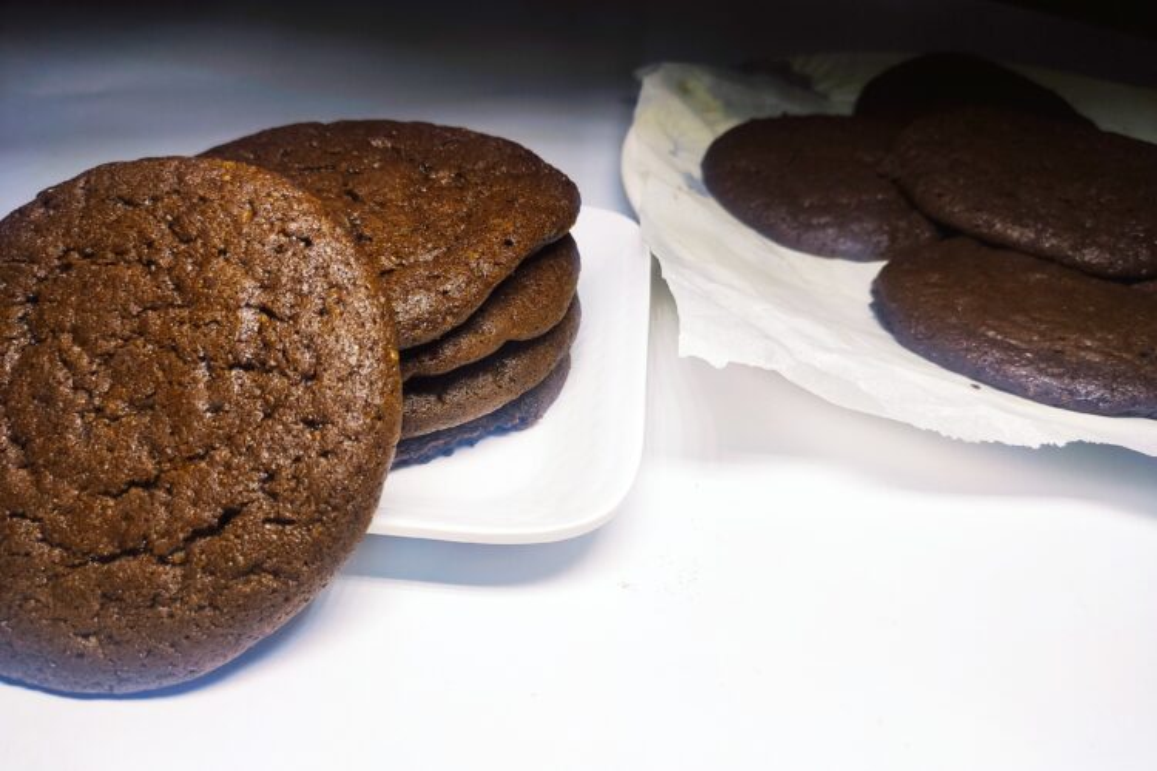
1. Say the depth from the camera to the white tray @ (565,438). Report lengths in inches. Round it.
Estimated at 14 in.
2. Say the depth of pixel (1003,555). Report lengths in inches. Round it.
Estimated at 14 in.
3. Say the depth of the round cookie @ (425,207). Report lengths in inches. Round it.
Estimated at 15 in.
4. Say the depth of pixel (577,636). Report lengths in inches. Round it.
Estimated at 13 in.
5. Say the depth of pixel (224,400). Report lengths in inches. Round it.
Estimated at 12 in.
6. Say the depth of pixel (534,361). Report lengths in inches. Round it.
Estimated at 14 in.
